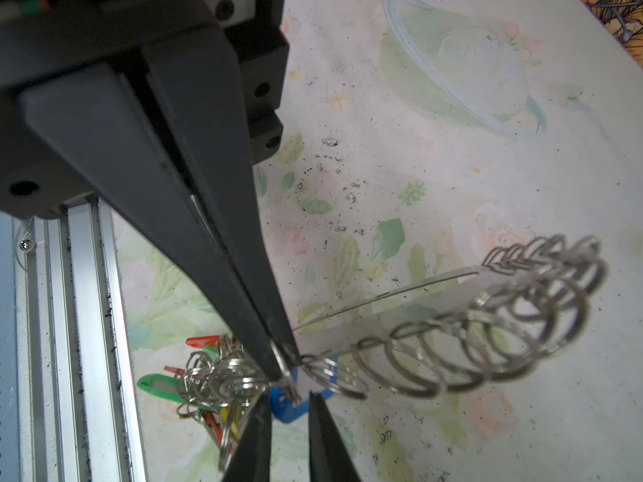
Compute the depth of the spot at pixel (x=446, y=177) in camera coordinates. In cm, please. Leave out the unit.
Answer: 32.8
Compute the depth of the spot at pixel (x=508, y=131) in camera coordinates. In cm, please. Leave out the unit.
Answer: 36.7
Compute the depth of the spot at pixel (x=568, y=89) in camera coordinates. In cm, please. Leave out the unit.
Answer: 40.8
Compute the depth of the spot at pixel (x=7, y=305) in camera coordinates. In cm, please. Leave out the unit.
Answer: 20.8
Compute the depth of the spot at pixel (x=246, y=443) in camera coordinates. In cm, please. Leave out the unit.
Answer: 6.3
Compute the depth of the spot at pixel (x=220, y=235) in camera coordinates. In cm, please. Leave out the unit.
Answer: 6.5
Distance of the spot at pixel (x=383, y=448) from the lens (cm)? Leave out the unit.
Answer: 22.2
